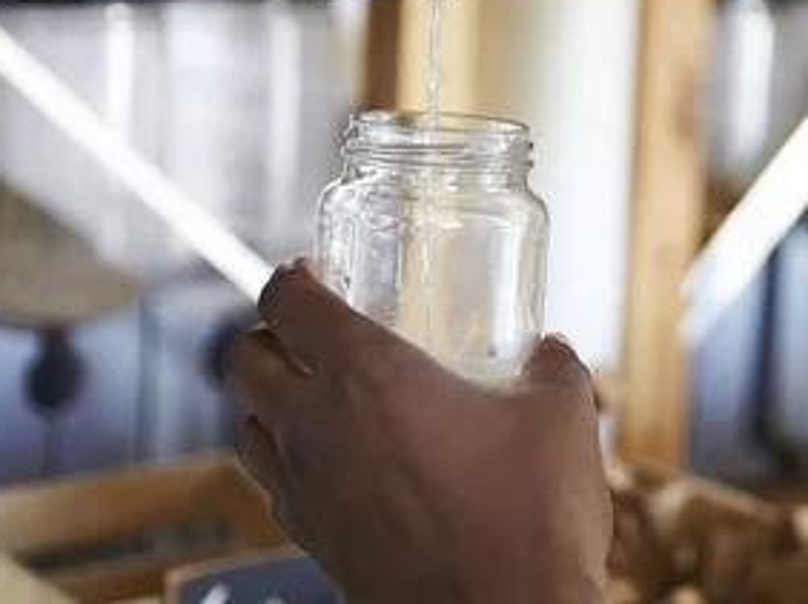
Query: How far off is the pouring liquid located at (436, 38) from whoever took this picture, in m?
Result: 1.086 metres.
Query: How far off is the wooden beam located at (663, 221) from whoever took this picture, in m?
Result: 1.759 metres.
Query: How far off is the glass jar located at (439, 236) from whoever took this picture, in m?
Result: 1.111 metres.
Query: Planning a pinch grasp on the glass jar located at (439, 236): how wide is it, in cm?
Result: 7.8 centimetres.
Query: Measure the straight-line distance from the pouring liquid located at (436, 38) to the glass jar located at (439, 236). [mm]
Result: 75 millimetres.
